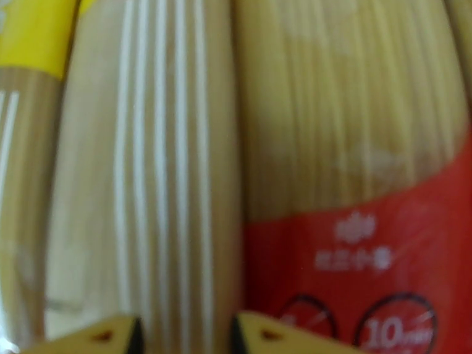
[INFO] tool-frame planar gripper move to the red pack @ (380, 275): Right 39mm and up 22mm
